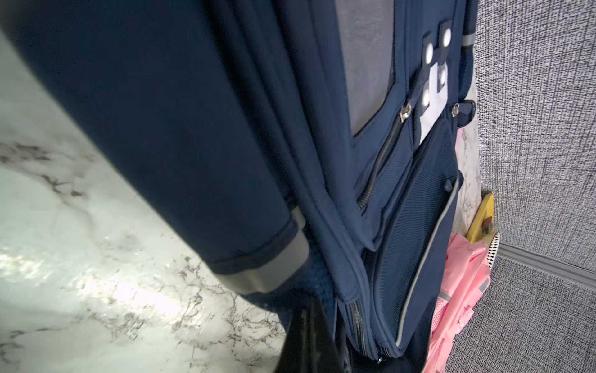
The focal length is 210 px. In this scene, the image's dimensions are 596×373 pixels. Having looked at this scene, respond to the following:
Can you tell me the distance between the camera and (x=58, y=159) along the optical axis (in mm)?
95

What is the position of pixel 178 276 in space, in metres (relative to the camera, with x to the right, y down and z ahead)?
(-0.082, 0.055, 0.139)

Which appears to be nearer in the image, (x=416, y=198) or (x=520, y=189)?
(x=416, y=198)

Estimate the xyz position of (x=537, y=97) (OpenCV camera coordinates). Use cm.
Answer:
(44.8, -16.1, 39.4)

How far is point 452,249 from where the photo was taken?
0.397m

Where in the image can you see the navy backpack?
(154, 129)

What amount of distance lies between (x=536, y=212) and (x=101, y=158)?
0.910m

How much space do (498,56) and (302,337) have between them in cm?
54.4

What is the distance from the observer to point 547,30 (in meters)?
0.325

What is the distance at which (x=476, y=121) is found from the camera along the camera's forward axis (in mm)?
442

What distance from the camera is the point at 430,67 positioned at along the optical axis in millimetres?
160

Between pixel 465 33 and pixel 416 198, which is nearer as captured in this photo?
pixel 416 198

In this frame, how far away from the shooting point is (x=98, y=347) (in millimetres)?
121

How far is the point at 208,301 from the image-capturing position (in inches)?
6.15

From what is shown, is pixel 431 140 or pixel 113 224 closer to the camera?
pixel 113 224

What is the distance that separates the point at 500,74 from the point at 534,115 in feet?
0.373

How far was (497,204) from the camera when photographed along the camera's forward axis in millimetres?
638

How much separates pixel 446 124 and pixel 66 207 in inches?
10.98
